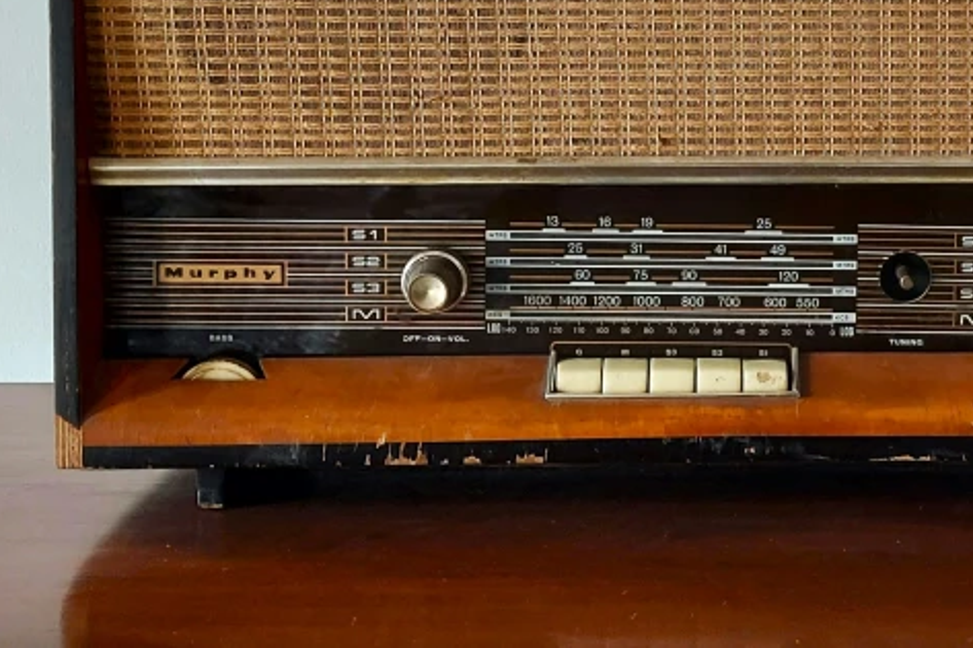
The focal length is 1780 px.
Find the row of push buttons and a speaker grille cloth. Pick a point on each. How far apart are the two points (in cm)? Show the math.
Row of push buttons: at (669, 375), depth: about 78.2 cm
Speaker grille cloth: at (661, 5), depth: about 78.8 cm
Offset in the image plane: about 16.3 cm
Depth offset = 78.8 - 78.2 = 0.6 cm
Total distance = sqrt(offset in the image plane^2 + depth offset^2) = sqrt(16.3^2 + 0.6^2) = 16.3 cm
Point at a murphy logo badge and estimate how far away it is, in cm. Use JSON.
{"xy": [221, 274], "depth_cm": 79.6}
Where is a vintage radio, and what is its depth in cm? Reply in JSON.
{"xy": [665, 149], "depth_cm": 79.2}
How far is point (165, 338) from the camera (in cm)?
79.6
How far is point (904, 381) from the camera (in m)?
0.793
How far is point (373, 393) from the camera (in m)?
0.786
